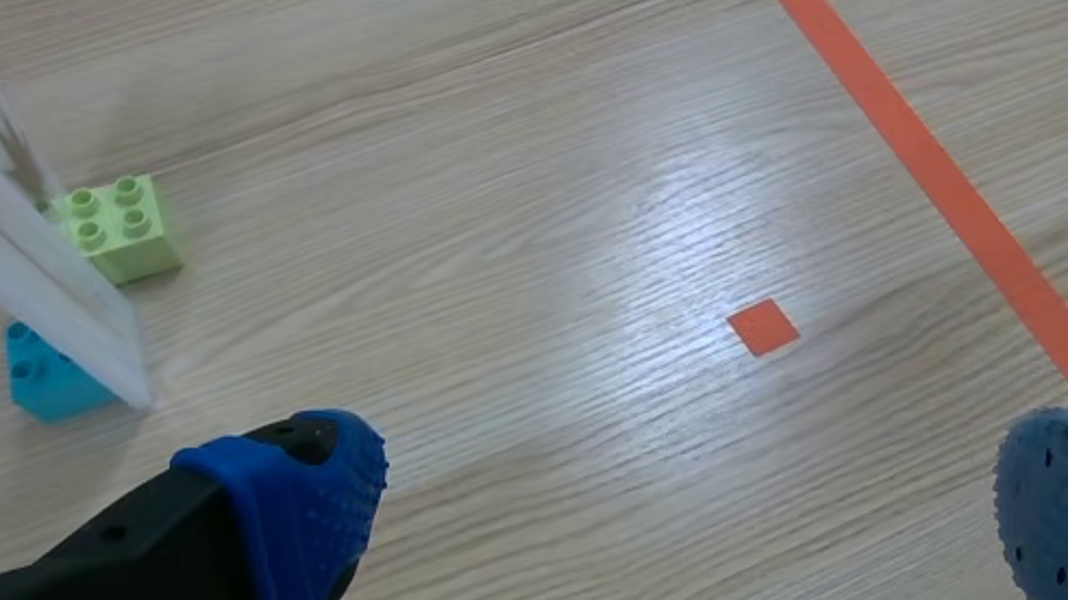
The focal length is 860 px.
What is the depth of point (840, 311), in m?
0.32
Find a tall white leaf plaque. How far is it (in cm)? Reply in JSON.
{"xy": [18, 255], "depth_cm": 24.9}
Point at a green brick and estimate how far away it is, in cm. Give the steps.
Pixel: (122, 229)
Opposite edges: (100, 187), (133, 282)
Span in the image = √((133 - 100)² + (282 - 187)²) = 101 px
Physical span ≈ 3.7 cm
Depth = focal length · physical span / span in the image = 860 · 3.7 / 101 = 31.5 cm
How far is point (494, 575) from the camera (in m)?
0.28
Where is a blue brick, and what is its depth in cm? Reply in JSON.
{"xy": [57, 370], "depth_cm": 28.9}
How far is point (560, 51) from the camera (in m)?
0.38
